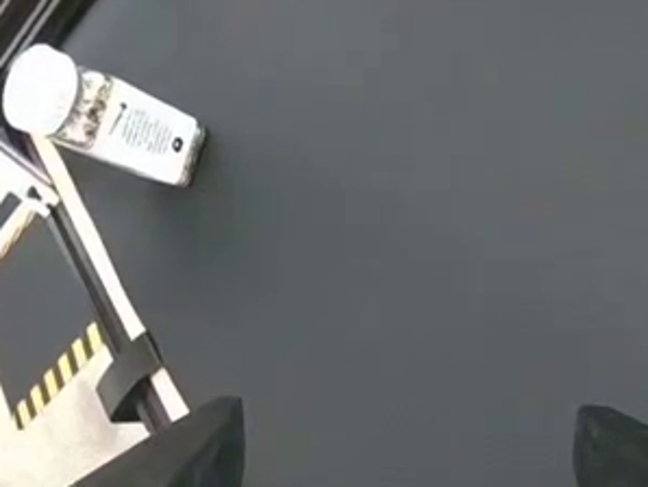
estimated width of the white-lidded jar ... 4cm
the white-lidded jar actual length ... 11cm
